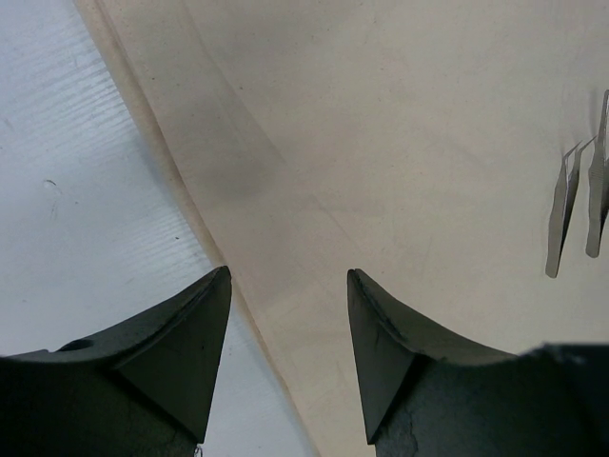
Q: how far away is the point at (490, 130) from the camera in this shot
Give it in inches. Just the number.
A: 9
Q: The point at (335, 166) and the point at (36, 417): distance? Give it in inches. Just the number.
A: 8
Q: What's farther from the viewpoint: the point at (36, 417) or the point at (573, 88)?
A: point at (573, 88)
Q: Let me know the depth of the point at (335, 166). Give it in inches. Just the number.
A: 9
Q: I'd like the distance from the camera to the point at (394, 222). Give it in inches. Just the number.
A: 10
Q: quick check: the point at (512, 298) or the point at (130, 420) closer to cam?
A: point at (130, 420)
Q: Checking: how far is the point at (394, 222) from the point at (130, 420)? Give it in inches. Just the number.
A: 8
